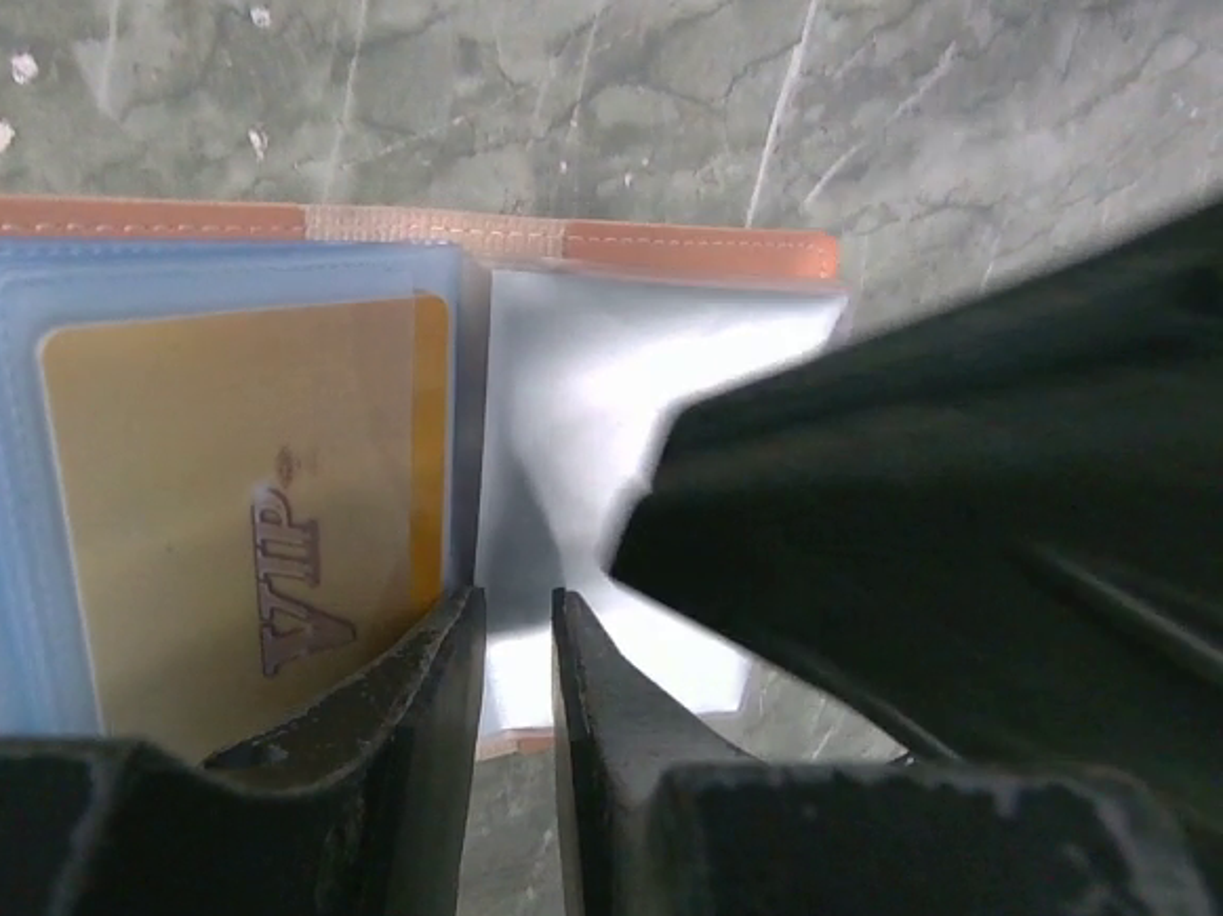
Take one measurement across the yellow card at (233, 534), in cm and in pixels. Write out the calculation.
True size ≈ 5.6 cm
Endpoints: (72, 549), (443, 515)
Size in the image = √((443 - 72)² + (549 - 515)²) = 373 px
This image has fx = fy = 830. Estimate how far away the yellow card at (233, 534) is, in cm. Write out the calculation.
Distance = focal length · true size / size in the image = 830 · 5.6 / 373 = 12.5 cm
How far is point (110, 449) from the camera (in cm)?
11.3
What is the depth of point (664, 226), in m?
0.145
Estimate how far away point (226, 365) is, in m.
0.117
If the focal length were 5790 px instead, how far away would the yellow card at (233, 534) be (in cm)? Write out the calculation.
Distance = focal length · true size / size in the image = 5790 · 5.6 / 373 = 86.9 cm
